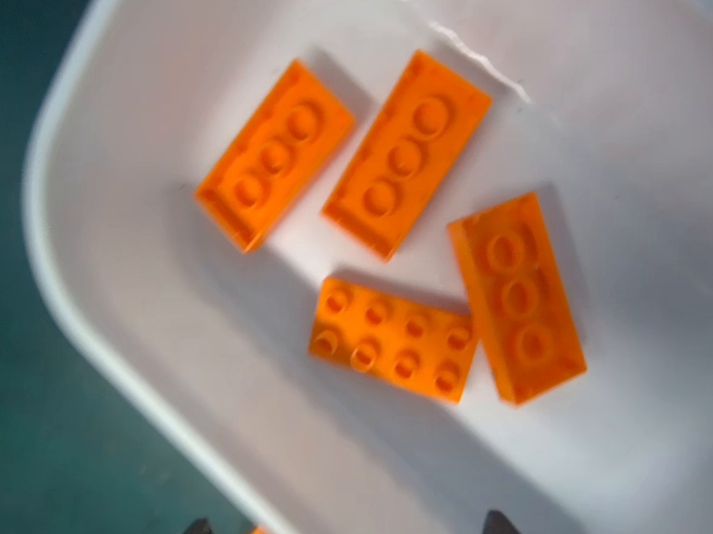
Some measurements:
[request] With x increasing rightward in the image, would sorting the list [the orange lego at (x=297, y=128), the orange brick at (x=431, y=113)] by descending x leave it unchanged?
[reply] no
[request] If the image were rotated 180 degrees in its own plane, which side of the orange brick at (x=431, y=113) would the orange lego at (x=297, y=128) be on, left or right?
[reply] right
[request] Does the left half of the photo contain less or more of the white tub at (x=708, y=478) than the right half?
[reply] less
